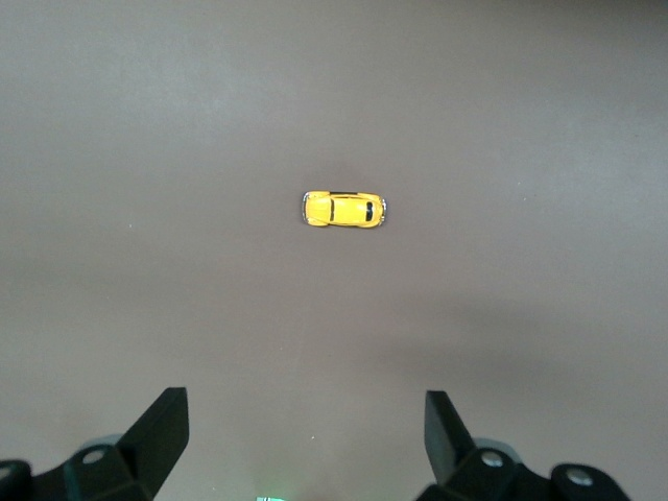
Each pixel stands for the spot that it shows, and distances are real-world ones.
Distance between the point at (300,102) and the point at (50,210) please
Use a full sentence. From the point at (300,102) to the point at (50,210) it is 39.2 cm.
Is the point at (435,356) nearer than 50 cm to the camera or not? no
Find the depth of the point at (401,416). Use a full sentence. The point at (401,416) sits 62.4 cm from the camera.
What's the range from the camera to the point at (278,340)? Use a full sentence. Measured from the camera, the point at (278,340) is 60.6 cm away.
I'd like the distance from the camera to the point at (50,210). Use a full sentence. In camera coordinates, the point at (50,210) has a depth of 57.8 cm.
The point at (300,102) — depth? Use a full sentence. From the lens, the point at (300,102) is about 54.3 cm away.
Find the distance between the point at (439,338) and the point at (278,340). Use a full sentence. The Euclidean distance from the point at (439,338) to the point at (278,340) measures 24.1 cm.
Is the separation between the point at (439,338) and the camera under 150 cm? yes
